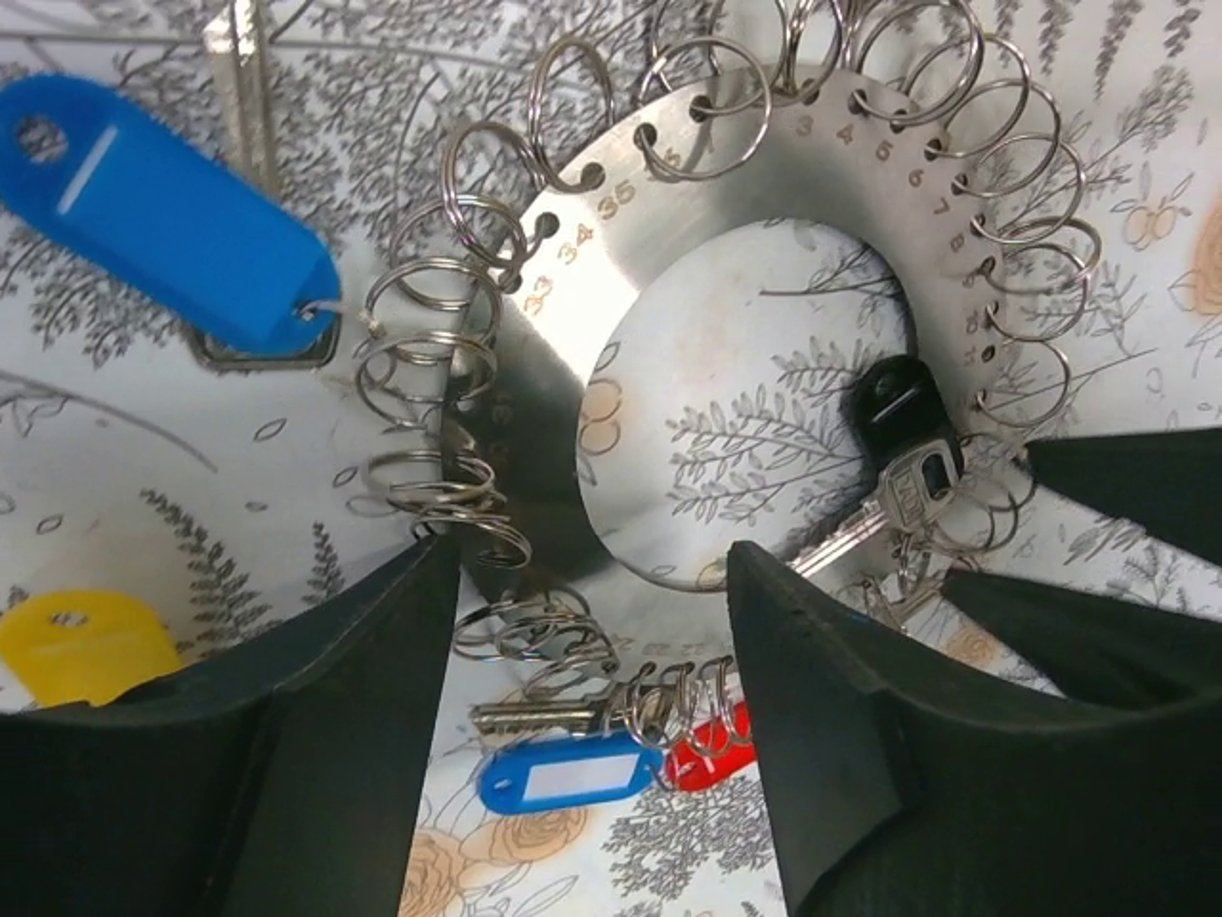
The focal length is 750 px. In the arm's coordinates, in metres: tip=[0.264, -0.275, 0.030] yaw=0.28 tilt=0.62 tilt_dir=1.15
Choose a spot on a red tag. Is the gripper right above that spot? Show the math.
Red tag: at (720, 749)
Where the gripper would land: (567, 530)
Error right in the picture ≈ 0.045 m
Error up in the picture ≈ -0.080 m
Picture right, in the arm's axes = (cos(yaw), sin(yaw)) = (cos(0.28), sin(0.28)) = (0.961, 0.276)
Picture up, in the arm's axes = (-sin(yaw), cos(yaw)) = (-0.276, 0.961)
Move = error right × picture right + error up × picture up = 0.045 × (0.961, 0.276) + (-0.080) × (-0.276, 0.961) = (0.065, -0.064) m
Target = tip + move = (0.264, -0.275) + (0.065, -0.064) = (0.329, -0.339) m
Length of the move = √(0.065² + (-0.064)²) = 0.091 m
Lined up (within 0.02 m)? 0.091 ≥ 0.02, so no
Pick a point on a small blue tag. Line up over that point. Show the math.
Small blue tag: at (552, 780)
Where the gripper would land: (567, 530)
Error right in the picture ≈ -0.004 m
Error up in the picture ≈ -0.073 m
Picture right, in the arm's axes = (cos(yaw), sin(yaw)) = (cos(0.28), sin(0.28)) = (0.961, 0.276)
Picture up, in the arm's axes = (-sin(yaw), cos(yaw)) = (-0.276, 0.961)
Move = error right × picture right + error up × picture up = -0.004 × (0.961, 0.276) + (-0.073) × (-0.276, 0.961) = (0.016, -0.071) m
Target = tip + move = (0.264, -0.275) + (0.016, -0.071) = (0.280, -0.346) m
Length of the move = √(0.016² + (-0.071)²) = 0.073 m
Lined up before the move (within 0.02 m)? 0.073 ≥ 0.02, so no
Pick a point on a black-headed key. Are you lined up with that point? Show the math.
Black-headed key: at (900, 409)
Where the gripper would land: (567, 530)
Error right in the picture ≈ 0.080 m
Error up in the picture ≈ 0.018 m
Picture right, in the arm's axes = (cos(yaw), sin(yaw)) = (cos(0.28), sin(0.28)) = (0.961, 0.276)
Picture up, in the arm's axes = (-sin(yaw), cos(yaw)) = (-0.276, 0.961)
Move = error right × picture right + error up × picture up = 0.080 × (0.961, 0.276) + 0.018 × (-0.276, 0.961) = (0.072, 0.039) m
Target = tip + move = (0.264, -0.275) + (0.072, 0.039) = (0.336, -0.236) m
Length of the move = √(0.072² + 0.039²) = 0.082 m
Lined up (within 0.02 m)? 0.082 ≥ 0.02, so no
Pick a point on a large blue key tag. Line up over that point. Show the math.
Large blue key tag: at (163, 211)
Where the gripper would land: (567, 530)
Error right in the picture ≈ -0.062 m
Error up in the picture ≈ 0.068 m
Picture right, in the arm's axes = (cos(yaw), sin(yaw)) = (cos(0.28), sin(0.28)) = (0.961, 0.276)
Picture up, in the arm's axes = (-sin(yaw), cos(yaw)) = (-0.276, 0.961)
Move = error right × picture right + error up × picture up = -0.062 × (0.961, 0.276) + 0.068 × (-0.276, 0.961) = (-0.078, 0.048) m
Target = tip + move = (0.264, -0.275) + (-0.078, 0.048) = (0.186, -0.227) m
Length of the move = √((-0.078)² + 0.048²) = 0.092 m
Lined up before the move (within 0.02 m)? 0.092 ≥ 0.02, so no
